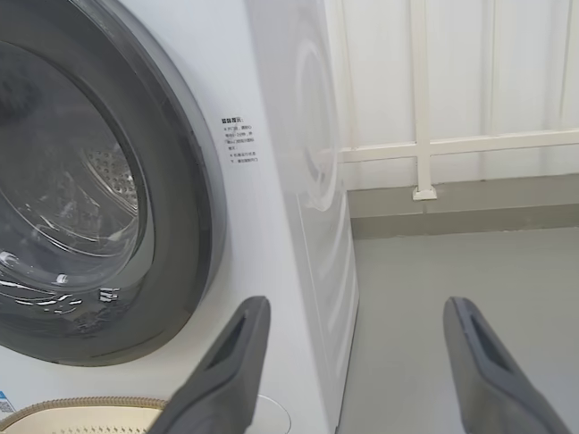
What depth would a depth sensor at the camera report for the surface at (280, 175)? [millimetres] Approx. 457mm
Would you say the white railing @ (574, 133) or the surface at (349, 334) is farther from the camera? The white railing @ (574, 133)
